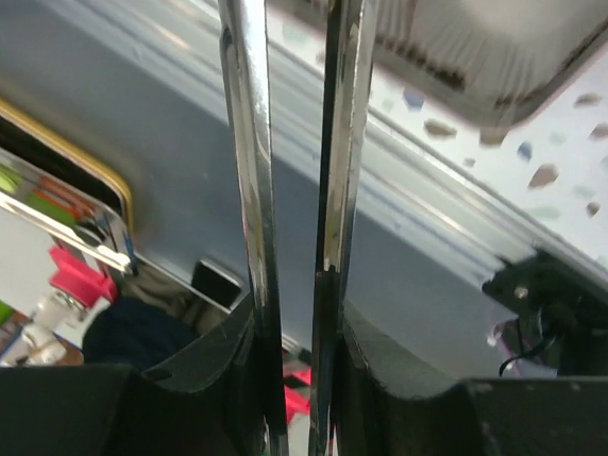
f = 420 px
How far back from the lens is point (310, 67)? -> About 26.1 cm from the camera.
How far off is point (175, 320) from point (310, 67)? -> Close to 80.6 cm.
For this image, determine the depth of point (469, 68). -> I'd estimate 18.1 cm.
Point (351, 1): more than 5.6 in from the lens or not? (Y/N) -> N.
